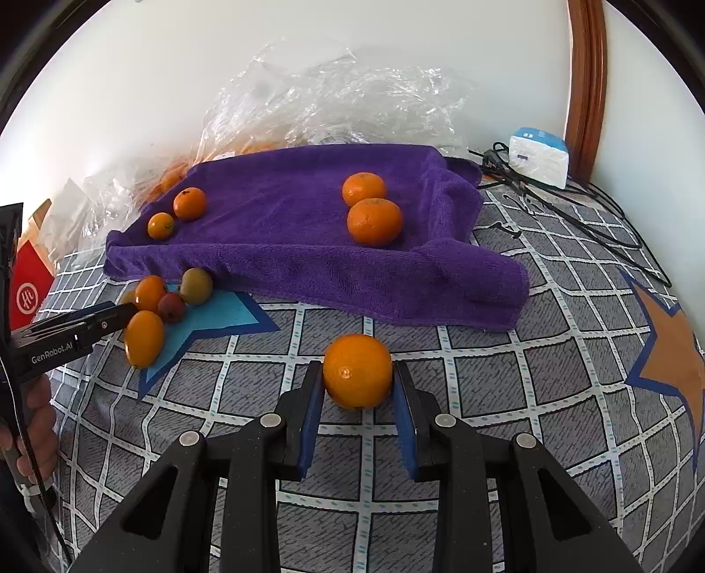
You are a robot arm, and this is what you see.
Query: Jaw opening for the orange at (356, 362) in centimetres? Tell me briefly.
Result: Approximately 2.8 centimeters.
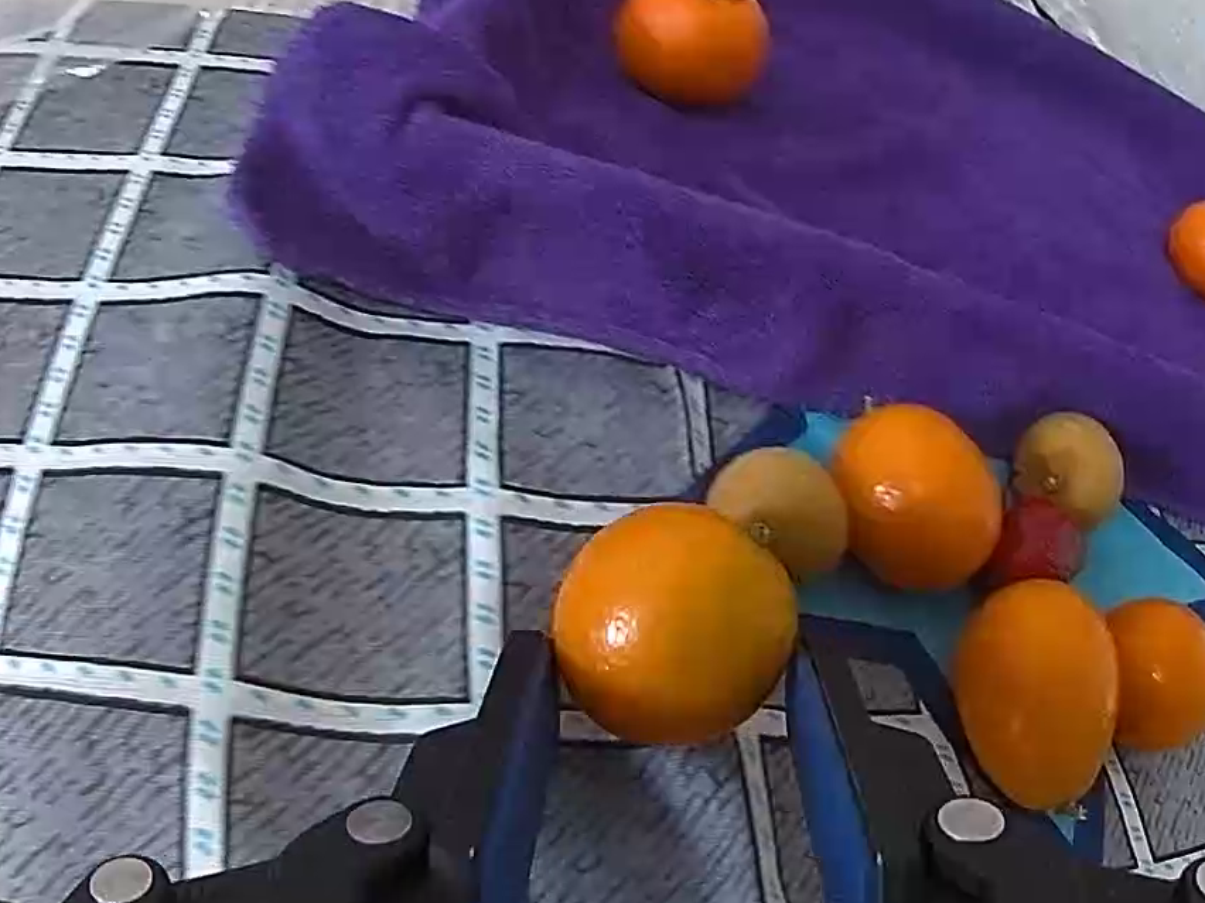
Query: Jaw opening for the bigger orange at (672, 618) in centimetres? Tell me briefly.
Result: Approximately 3.1 centimeters.
